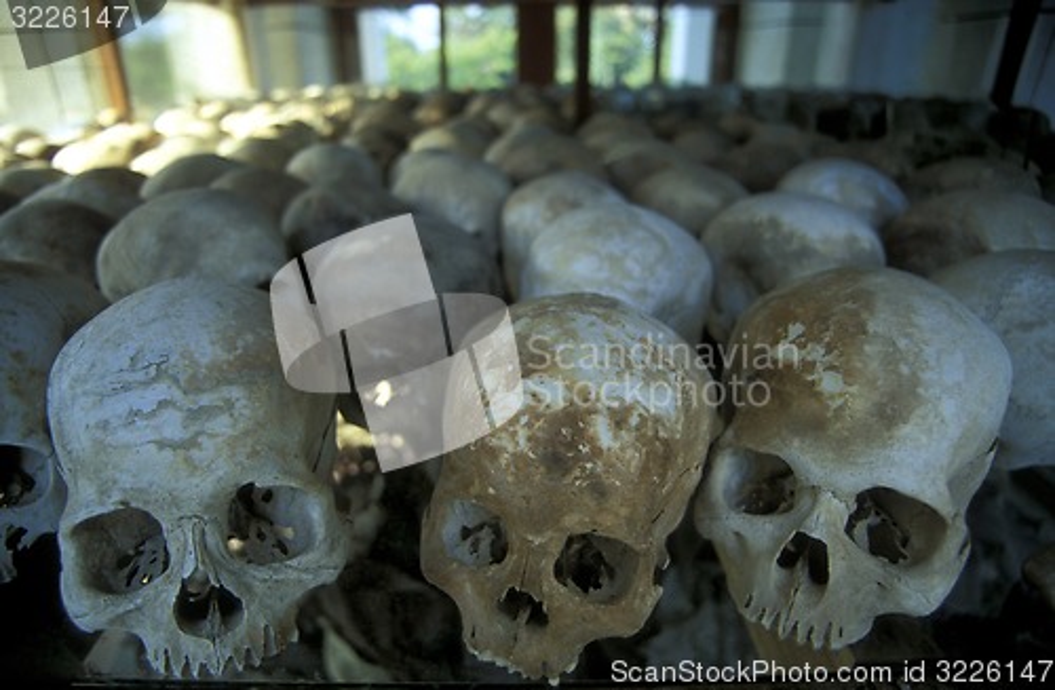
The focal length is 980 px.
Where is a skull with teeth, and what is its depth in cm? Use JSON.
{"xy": [193, 477], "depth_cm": 42.6}
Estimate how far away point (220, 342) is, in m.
0.44
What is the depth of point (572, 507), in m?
0.42
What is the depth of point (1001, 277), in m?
0.52
